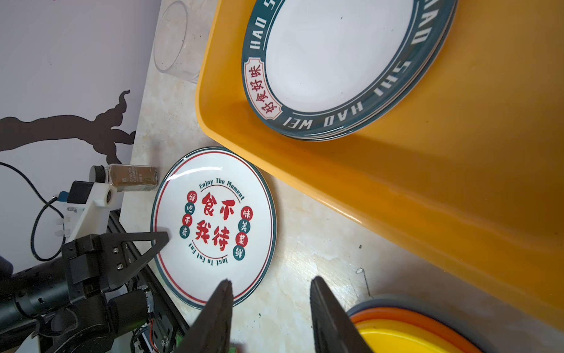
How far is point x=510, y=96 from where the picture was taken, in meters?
Roughly 0.148m from the viewpoint.
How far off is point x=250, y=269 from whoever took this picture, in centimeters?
It's about 26.3cm away.
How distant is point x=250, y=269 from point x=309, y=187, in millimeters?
They're about 161mm apart.
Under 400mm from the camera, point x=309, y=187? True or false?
True
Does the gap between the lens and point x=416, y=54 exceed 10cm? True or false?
True
